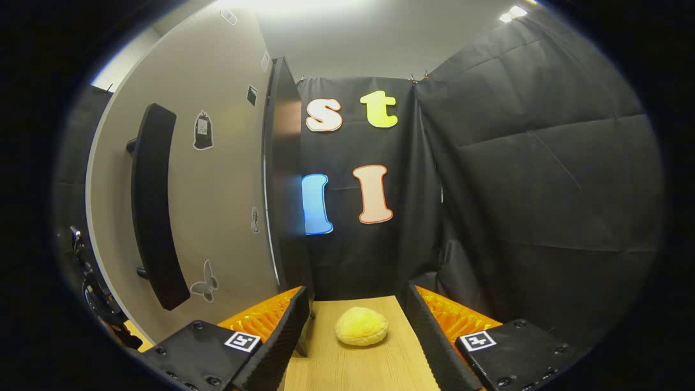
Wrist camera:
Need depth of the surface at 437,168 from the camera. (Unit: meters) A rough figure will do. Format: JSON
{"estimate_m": 0.86}

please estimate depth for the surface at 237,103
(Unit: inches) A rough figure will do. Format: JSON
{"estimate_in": 10}

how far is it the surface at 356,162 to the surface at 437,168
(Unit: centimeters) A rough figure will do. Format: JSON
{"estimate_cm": 37}

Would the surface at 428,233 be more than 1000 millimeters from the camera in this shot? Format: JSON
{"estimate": false}

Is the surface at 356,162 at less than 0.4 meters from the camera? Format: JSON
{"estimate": false}

